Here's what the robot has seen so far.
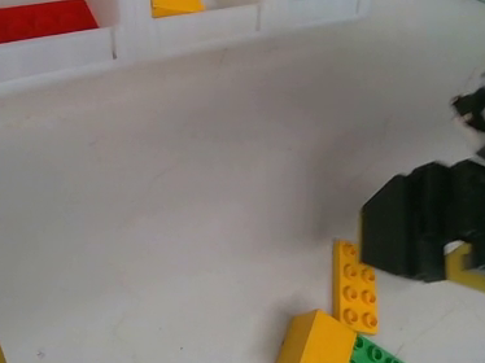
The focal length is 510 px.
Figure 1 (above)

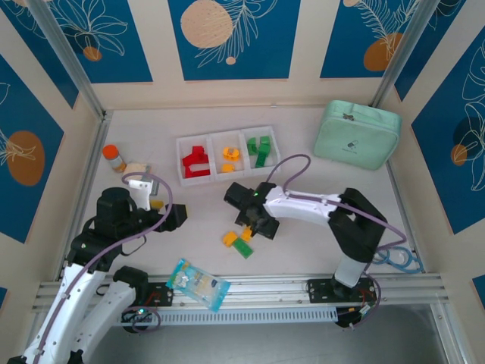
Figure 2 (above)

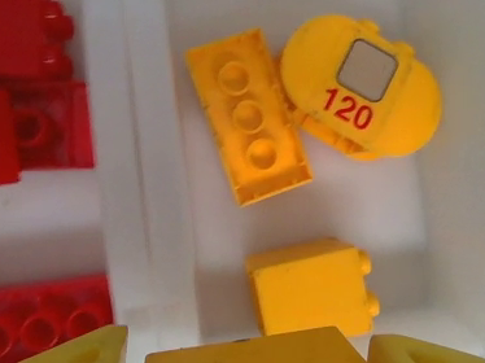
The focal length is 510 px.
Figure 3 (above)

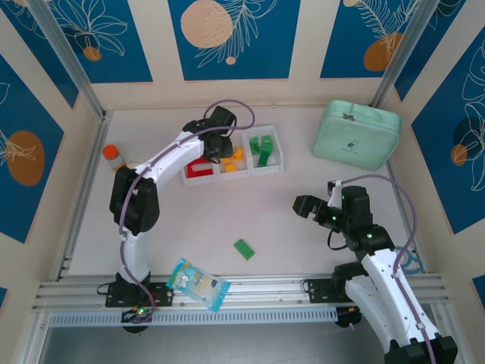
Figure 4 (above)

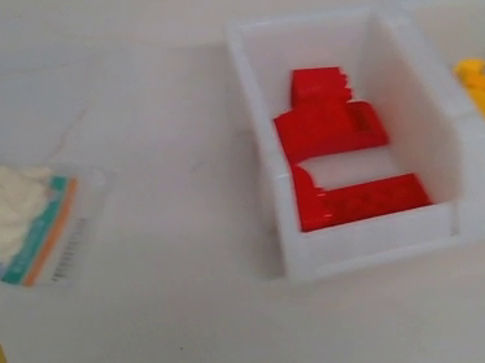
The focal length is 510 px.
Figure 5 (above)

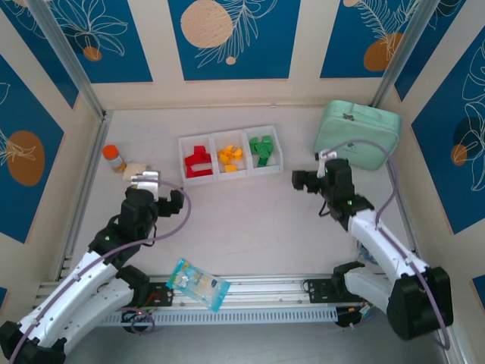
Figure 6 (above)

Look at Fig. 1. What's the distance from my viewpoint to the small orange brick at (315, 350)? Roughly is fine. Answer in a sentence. It's 0.31 m away.
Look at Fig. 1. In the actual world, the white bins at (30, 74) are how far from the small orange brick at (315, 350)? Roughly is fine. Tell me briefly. approx 0.23 m
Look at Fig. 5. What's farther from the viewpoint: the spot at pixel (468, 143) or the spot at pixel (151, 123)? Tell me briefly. The spot at pixel (151, 123).
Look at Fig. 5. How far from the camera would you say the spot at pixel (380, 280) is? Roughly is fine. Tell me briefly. Maybe 0.32 m.
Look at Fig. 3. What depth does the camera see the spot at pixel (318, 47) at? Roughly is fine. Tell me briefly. 0.18 m, roughly.
